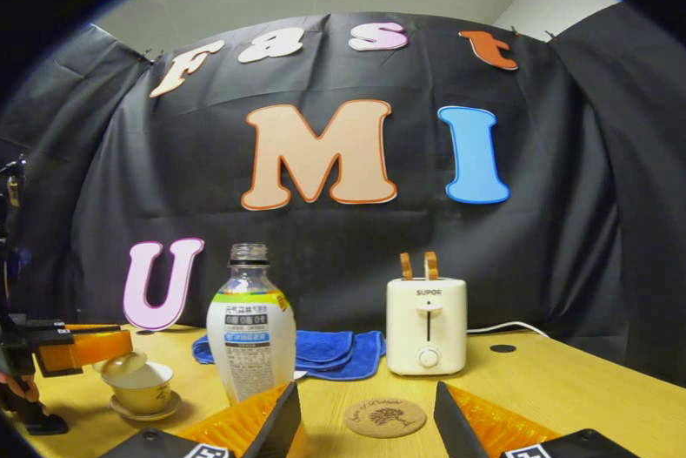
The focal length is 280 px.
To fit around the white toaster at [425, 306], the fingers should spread 12.4 centimetres.
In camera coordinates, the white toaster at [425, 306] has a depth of 39.9 centimetres.
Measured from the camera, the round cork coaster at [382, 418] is 27.8 centimetres away.
